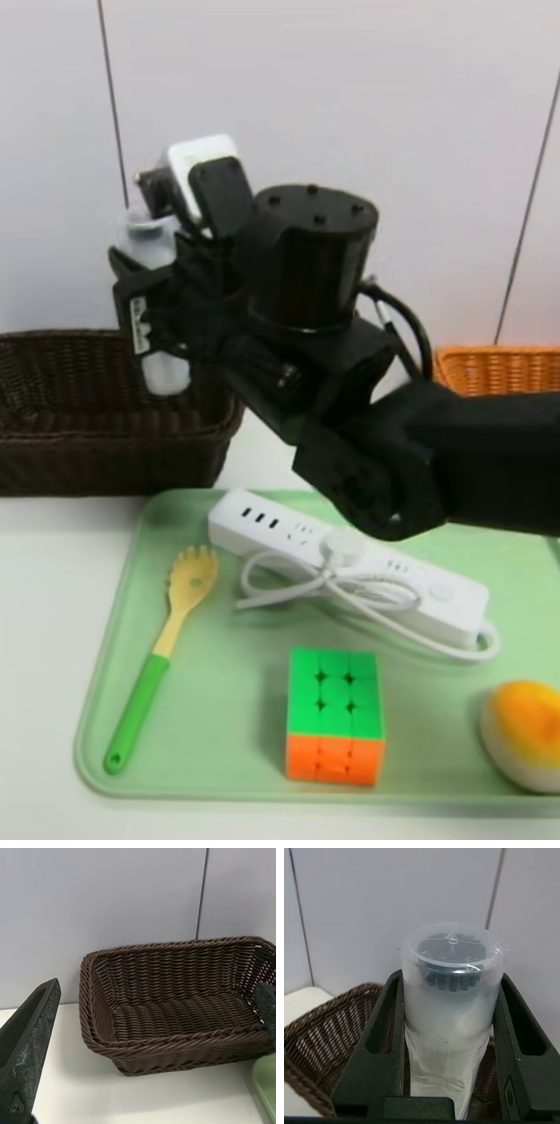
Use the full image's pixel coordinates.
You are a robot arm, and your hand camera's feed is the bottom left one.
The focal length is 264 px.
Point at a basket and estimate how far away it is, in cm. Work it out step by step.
Position in the image: (161, 1010)
Opposite edges: (201, 940), (216, 1065)
Apparent size = √((216 - 201)² + (1065 - 940)²) = 126 px
True size ≈ 19.0 cm
Depth = focal length · true size / apparent size = 264 · 19.0 / 126 = 39.8 cm
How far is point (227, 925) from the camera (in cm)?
41.0
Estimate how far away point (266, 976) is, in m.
0.407
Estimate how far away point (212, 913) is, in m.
0.395
